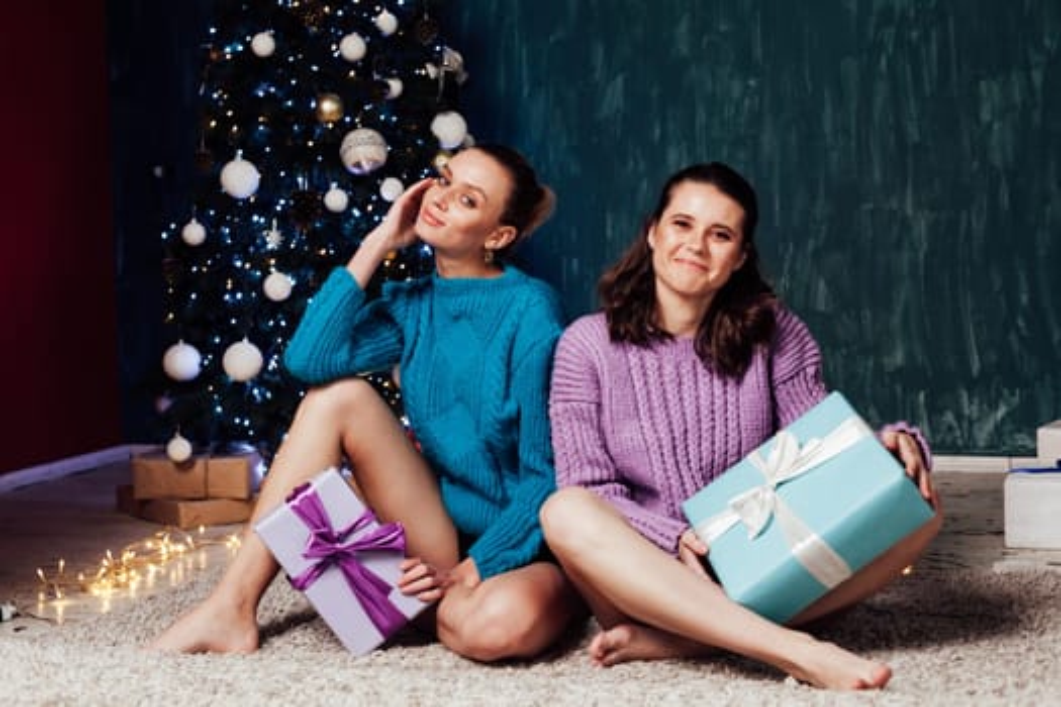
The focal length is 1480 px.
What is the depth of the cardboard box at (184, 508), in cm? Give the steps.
Edges: (116, 501), (250, 517)
True size ≈ 36.2 cm
Apparent size = √((250 − 116)² + (517 − 501)²) = 135 px
Distance = focal length × true size ÷ apparent size = 1480 × 36.2 ÷ 135 = 396.9 cm
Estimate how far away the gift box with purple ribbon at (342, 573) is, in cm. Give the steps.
Edges: (293, 492), (406, 624)
True size ≈ 28.0 cm
Apparent size = √((406 − 293)² + (624 − 492)²) = 174 px
Distance = focal length × true size ÷ apparent size = 1480 × 28.0 ÷ 174 = 238.2 cm
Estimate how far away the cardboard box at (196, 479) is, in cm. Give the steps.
Edges: (131, 476), (262, 476)
True size ≈ 35.8 cm
Apparent size = 262 − 131 = 131 px
Distance = focal length × true size ÷ apparent size = 1480 × 35.8 ÷ 131 = 404.5 cm
